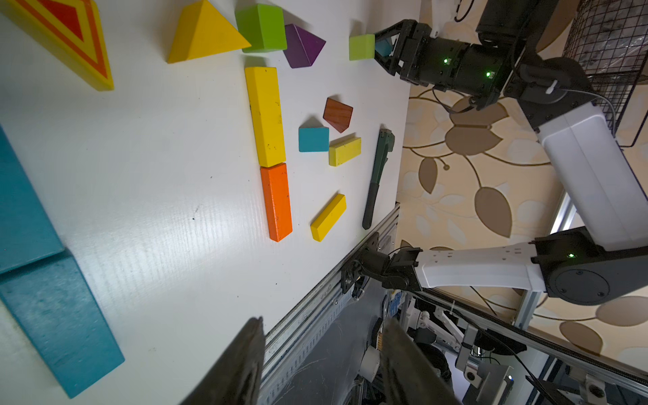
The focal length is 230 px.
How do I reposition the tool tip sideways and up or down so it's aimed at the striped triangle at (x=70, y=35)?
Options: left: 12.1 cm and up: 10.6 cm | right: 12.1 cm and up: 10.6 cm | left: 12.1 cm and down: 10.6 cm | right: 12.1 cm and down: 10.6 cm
left: 12.1 cm and up: 10.6 cm
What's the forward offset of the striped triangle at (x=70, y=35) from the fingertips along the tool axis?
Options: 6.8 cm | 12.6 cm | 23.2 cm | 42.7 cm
6.8 cm
